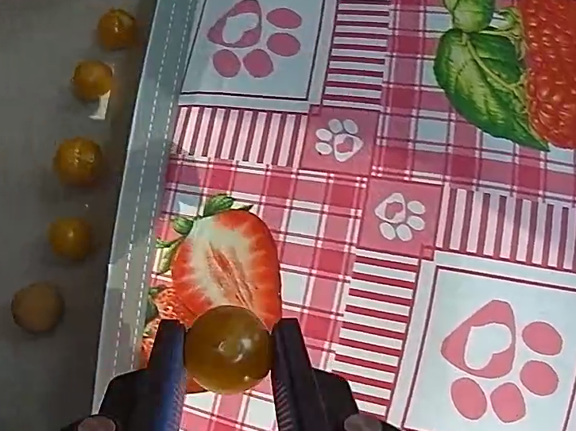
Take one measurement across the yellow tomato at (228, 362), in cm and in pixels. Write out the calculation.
True size: about 2.1 cm
Edge pixels: (228, 306), (228, 394)
Apparent size = 394 - 306 = 88 px
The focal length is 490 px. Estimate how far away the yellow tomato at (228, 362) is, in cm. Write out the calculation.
Depth = focal length * true size / apparent size = 490 * 2.1 / 88 = 11.7 cm
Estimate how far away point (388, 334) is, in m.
0.170
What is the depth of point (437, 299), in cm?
16.5
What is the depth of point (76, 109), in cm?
24.7
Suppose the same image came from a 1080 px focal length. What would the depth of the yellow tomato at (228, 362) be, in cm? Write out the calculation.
Depth = focal length * true size / apparent size = 1080 * 2.1 / 88 = 25.8 cm
